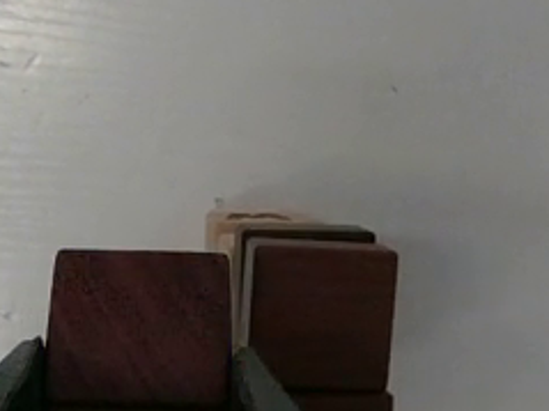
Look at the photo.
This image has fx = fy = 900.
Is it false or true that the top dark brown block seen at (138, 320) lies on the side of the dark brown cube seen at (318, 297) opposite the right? True.
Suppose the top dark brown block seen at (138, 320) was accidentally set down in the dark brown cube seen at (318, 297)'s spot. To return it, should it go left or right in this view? Left.
